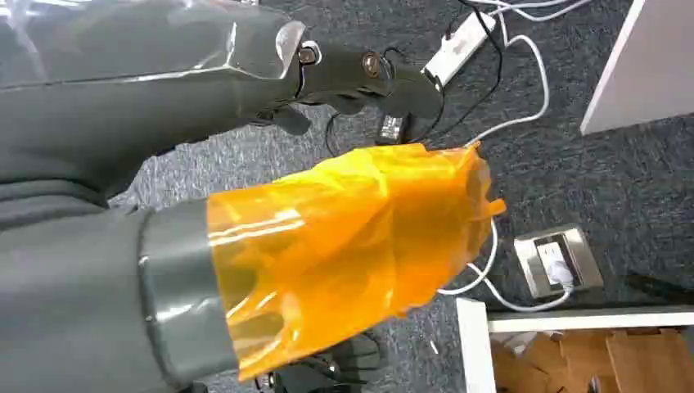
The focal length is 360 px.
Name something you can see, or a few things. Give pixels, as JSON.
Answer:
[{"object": "power strip", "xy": [458, 37]}, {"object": "floor socket", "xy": [556, 260]}, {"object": "carpet floor", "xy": [639, 181]}]

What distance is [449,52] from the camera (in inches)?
25.67

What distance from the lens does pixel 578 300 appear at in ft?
1.755

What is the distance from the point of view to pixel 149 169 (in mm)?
730

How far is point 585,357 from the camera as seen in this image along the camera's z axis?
1.539 feet

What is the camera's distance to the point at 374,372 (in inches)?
22.19

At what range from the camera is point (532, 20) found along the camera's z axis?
26.06 inches

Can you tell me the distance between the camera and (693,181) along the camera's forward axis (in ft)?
1.809

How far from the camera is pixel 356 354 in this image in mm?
568
